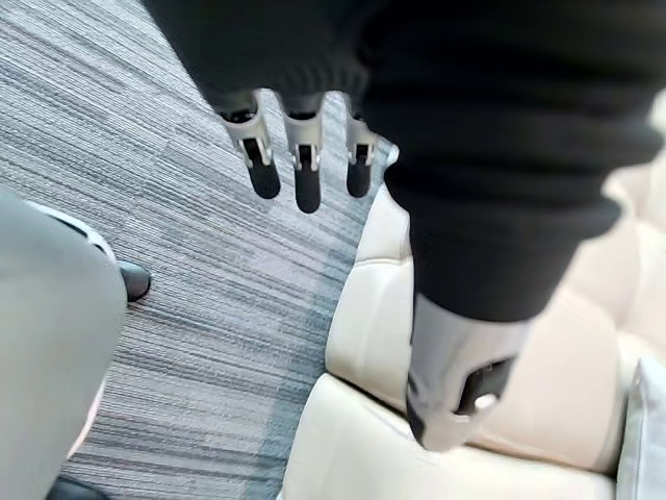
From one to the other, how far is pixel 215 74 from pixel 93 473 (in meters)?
0.637

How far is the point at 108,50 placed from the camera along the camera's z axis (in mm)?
532

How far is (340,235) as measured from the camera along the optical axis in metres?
0.702

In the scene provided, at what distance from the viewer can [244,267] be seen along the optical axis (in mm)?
596

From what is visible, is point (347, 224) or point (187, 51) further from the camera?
point (347, 224)

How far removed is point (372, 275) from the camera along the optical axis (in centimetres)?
52.9

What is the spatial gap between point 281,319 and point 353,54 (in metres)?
0.596

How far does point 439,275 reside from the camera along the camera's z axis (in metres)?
0.067

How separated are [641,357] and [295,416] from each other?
56.5 cm

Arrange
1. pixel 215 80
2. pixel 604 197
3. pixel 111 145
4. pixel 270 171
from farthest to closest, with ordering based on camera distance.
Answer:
pixel 111 145 → pixel 270 171 → pixel 215 80 → pixel 604 197

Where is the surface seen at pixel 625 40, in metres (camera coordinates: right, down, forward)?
(0.037, -0.028, 0.041)

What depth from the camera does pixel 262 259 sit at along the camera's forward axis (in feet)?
2.011

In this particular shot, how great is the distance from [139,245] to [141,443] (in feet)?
1.037

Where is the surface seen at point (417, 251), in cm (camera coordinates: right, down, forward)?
(1.7, -0.1, 7.0)

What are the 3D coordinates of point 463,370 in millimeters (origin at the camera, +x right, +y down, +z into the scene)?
(28, 26, 74)

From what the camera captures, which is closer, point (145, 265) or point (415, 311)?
point (415, 311)

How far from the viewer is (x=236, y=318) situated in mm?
583

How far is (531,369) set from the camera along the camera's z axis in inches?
13.00

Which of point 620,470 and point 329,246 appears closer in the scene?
point 620,470

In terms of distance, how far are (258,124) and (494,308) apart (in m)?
0.118

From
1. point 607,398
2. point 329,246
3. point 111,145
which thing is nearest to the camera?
point 607,398

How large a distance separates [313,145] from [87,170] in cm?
53.2

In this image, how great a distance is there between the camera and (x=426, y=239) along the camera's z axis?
6.6cm
